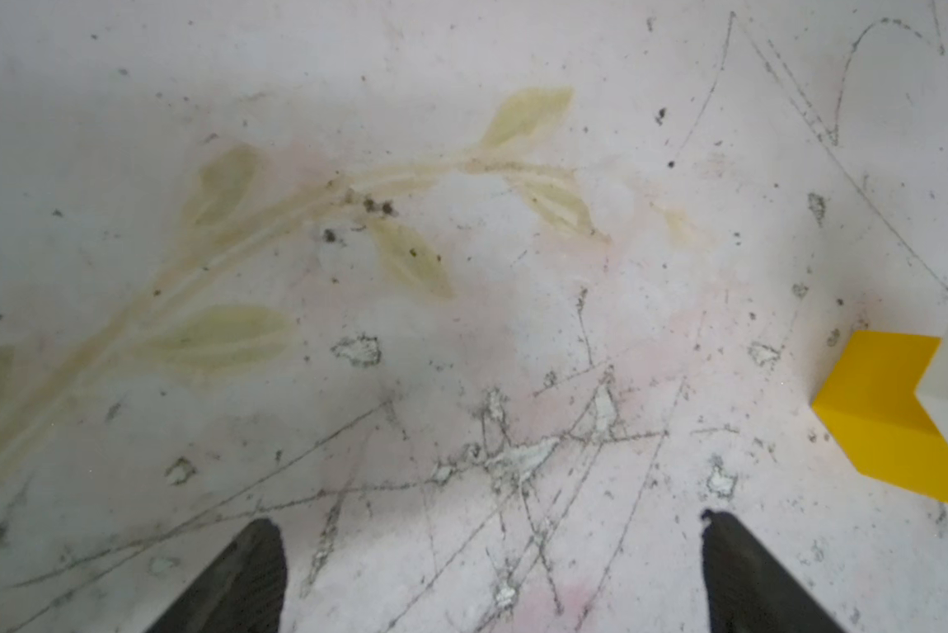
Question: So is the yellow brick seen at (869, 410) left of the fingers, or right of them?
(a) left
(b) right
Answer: (b) right

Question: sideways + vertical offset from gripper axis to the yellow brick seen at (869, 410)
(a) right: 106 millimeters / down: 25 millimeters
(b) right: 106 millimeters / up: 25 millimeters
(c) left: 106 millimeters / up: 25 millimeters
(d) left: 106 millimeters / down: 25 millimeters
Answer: (a) right: 106 millimeters / down: 25 millimeters

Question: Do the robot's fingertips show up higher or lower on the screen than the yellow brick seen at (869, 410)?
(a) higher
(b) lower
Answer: (b) lower

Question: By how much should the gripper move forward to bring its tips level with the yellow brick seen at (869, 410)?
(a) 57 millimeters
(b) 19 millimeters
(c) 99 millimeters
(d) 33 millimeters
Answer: (a) 57 millimeters

